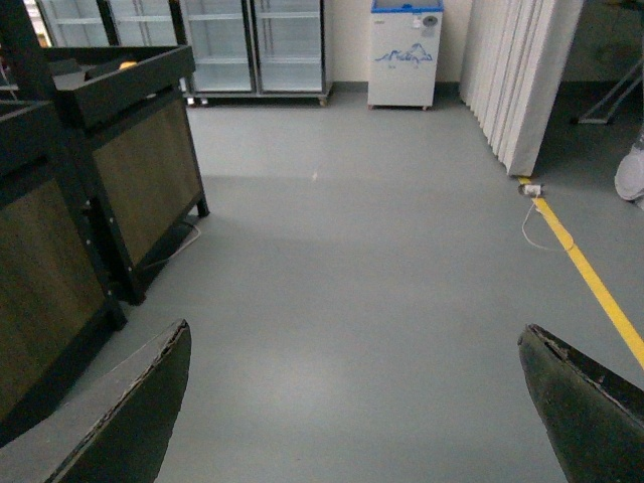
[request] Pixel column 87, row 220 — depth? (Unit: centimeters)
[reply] 112.6 centimeters
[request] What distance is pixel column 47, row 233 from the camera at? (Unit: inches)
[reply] 38.8 inches
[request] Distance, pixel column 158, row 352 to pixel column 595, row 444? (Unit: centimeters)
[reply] 8.8 centimeters
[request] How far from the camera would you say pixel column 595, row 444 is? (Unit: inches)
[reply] 3.0 inches
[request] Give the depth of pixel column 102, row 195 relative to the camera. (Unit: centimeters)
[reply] 115.8 centimeters
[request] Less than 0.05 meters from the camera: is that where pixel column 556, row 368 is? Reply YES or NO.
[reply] NO
